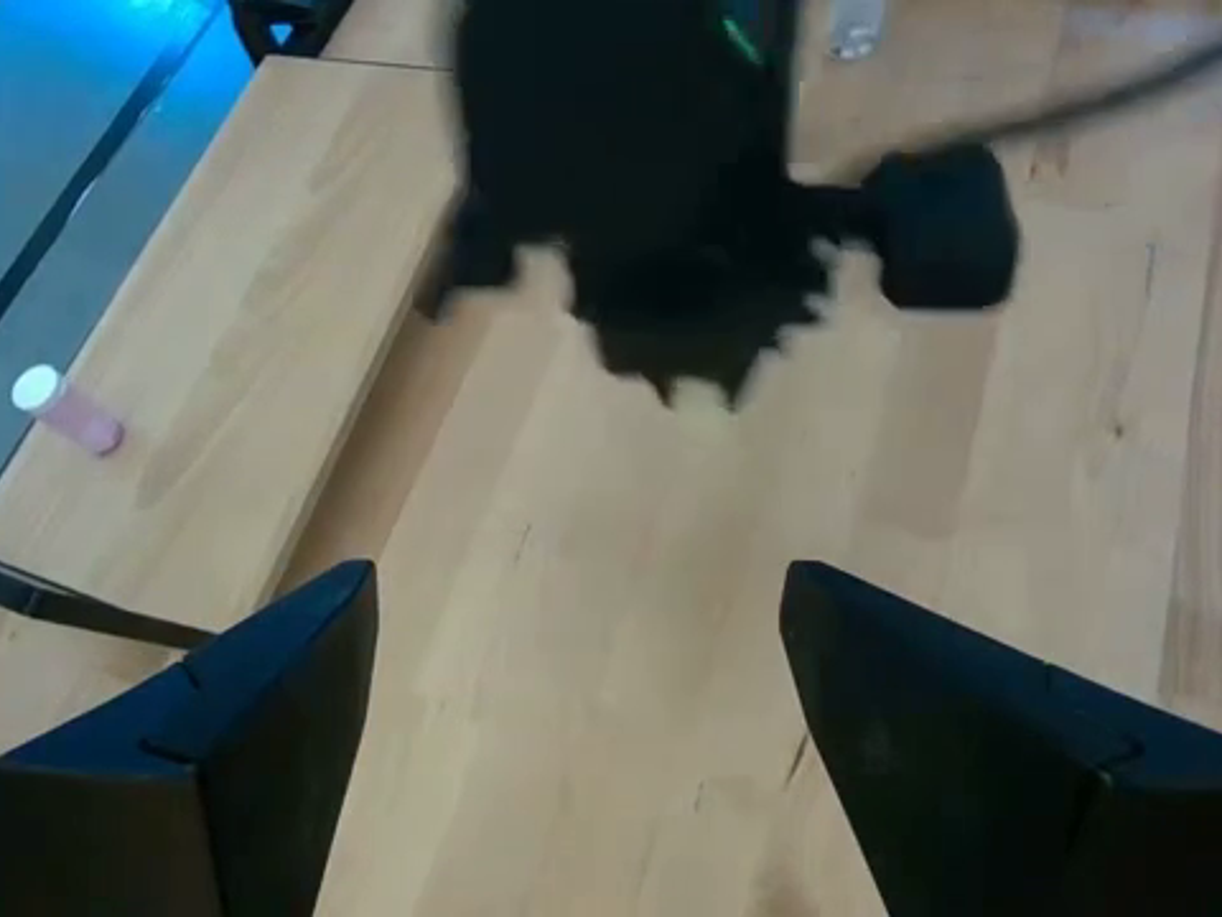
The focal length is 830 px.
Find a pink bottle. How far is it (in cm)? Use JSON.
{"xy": [49, 398], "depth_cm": 43.5}
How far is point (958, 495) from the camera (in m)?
0.425
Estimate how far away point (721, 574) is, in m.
0.431
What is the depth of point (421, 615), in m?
0.453
